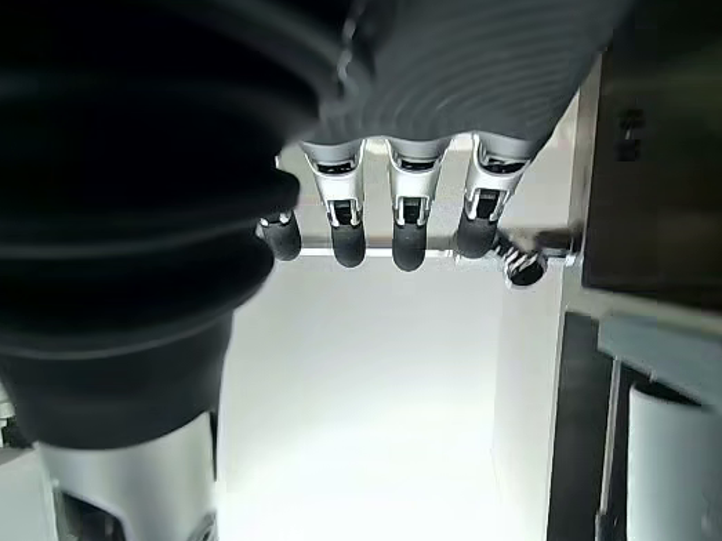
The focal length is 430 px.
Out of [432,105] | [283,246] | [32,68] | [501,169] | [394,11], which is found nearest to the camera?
[32,68]

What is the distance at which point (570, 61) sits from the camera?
84 millimetres

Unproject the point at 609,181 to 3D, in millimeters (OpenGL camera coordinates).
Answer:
(234, 82, -414)

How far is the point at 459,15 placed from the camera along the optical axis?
7.0 cm

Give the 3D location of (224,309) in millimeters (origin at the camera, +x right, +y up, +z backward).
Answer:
(-20, -6, -63)

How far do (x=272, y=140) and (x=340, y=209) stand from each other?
9.1 cm

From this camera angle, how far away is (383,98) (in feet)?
0.275

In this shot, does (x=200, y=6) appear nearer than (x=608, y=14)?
Yes

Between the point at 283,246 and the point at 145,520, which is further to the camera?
the point at 283,246

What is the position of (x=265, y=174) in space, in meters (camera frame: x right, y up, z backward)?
(-0.014, 0.014, -0.066)

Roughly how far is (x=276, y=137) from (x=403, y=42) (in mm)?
26

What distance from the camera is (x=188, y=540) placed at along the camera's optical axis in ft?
0.229

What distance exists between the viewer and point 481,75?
82 millimetres

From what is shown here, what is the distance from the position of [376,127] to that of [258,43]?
39mm

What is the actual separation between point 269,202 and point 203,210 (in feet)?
0.041

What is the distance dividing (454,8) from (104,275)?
0.061 metres

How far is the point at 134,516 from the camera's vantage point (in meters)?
0.063

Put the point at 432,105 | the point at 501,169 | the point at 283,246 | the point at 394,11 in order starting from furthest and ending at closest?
the point at 283,246 → the point at 501,169 → the point at 432,105 → the point at 394,11

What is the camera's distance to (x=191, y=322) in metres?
0.059

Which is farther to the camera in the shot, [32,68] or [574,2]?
[574,2]

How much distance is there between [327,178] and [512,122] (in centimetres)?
6.8

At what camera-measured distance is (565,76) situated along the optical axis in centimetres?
8.7

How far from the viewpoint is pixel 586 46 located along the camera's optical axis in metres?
0.082
